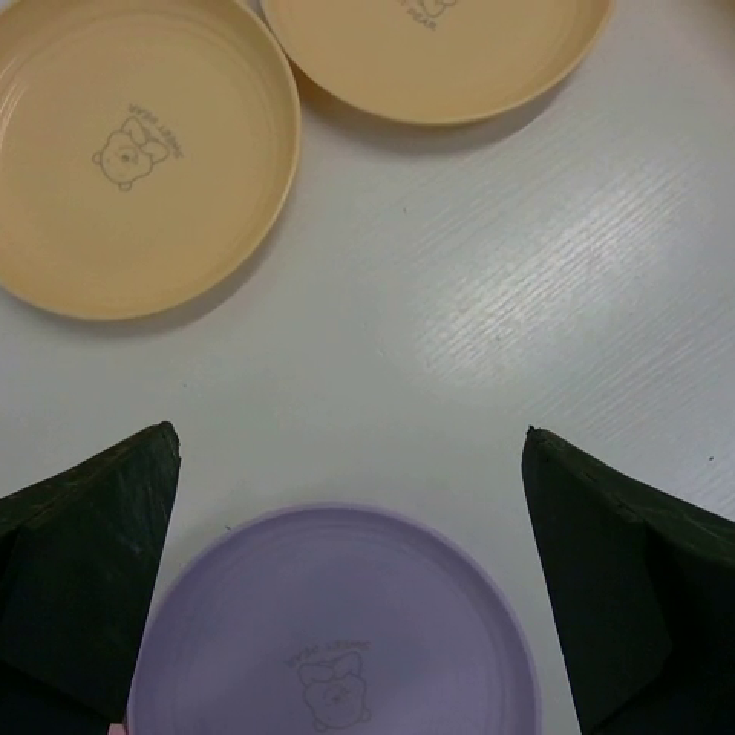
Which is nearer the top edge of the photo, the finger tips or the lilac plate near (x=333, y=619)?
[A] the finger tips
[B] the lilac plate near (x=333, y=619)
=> [A] the finger tips
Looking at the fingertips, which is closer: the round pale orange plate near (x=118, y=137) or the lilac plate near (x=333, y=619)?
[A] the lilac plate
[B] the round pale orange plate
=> [A] the lilac plate
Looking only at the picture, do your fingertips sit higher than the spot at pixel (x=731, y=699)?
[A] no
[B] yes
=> [B] yes
